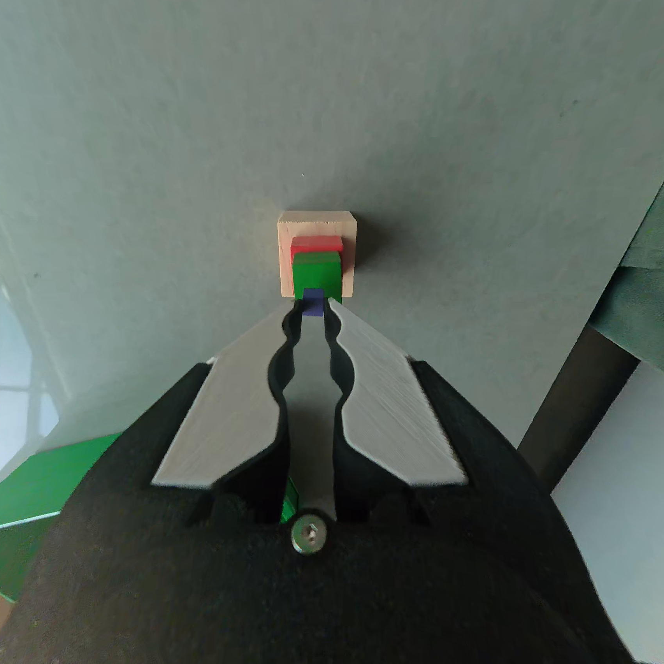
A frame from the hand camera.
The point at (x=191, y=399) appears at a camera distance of 8.1 centimetres.
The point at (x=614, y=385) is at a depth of 166.6 centimetres.
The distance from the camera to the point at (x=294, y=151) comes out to 22.2 centimetres.
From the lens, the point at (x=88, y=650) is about 3.8 centimetres away.
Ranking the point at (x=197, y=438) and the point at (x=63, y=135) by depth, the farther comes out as the point at (x=63, y=135).
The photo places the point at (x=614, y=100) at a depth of 22.0 centimetres.
